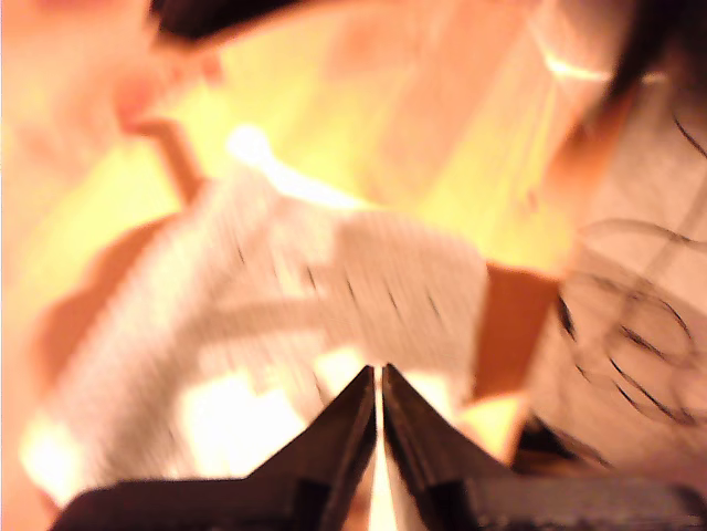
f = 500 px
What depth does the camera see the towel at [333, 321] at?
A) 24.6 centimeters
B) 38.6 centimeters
A

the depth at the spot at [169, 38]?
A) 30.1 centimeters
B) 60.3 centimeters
A

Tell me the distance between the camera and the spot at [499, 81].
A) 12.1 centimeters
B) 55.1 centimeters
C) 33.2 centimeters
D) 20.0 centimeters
C

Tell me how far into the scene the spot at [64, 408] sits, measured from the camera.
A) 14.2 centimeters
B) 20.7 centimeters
B

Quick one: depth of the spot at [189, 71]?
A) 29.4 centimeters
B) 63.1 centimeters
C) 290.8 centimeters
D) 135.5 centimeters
A

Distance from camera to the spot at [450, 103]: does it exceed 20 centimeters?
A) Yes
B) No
A

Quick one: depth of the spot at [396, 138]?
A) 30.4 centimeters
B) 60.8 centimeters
A

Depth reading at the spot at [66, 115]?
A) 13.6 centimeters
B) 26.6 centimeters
B

